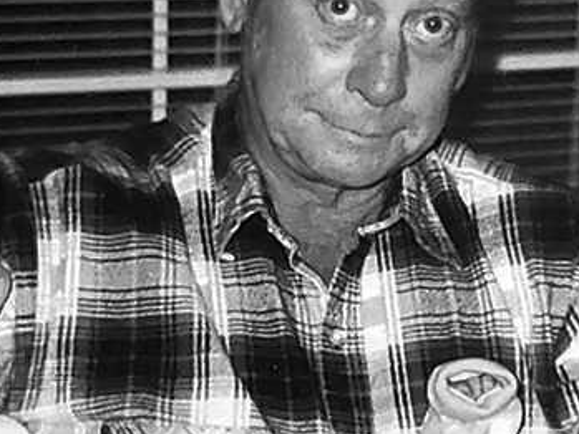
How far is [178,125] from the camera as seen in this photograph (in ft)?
3.92

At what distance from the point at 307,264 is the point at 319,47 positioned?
14 centimetres

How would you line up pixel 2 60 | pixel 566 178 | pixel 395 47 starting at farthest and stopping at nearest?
pixel 566 178, pixel 2 60, pixel 395 47

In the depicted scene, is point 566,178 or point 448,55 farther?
point 566,178

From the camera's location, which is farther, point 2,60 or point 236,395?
point 2,60

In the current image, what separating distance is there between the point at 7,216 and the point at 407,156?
0.23m

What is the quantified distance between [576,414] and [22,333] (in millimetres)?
336

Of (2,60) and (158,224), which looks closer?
(158,224)

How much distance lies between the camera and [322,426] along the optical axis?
3.77 ft

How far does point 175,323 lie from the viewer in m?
1.12

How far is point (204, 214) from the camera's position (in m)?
1.16

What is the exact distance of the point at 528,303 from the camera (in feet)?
3.96

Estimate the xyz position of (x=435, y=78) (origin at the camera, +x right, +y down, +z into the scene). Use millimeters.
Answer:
(81, -77, 1101)

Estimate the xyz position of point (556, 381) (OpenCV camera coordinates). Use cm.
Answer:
(16, 10, 119)

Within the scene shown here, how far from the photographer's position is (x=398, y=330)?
3.88ft

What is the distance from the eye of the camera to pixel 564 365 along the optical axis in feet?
3.94

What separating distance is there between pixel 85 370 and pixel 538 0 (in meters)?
1.03

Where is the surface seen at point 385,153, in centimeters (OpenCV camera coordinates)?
(5, -4, 111)

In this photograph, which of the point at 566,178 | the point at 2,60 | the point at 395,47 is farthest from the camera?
the point at 566,178

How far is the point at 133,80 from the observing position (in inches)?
63.4

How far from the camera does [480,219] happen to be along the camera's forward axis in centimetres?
122

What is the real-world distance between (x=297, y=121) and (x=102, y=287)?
0.14 metres

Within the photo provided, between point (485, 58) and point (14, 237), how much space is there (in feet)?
3.49
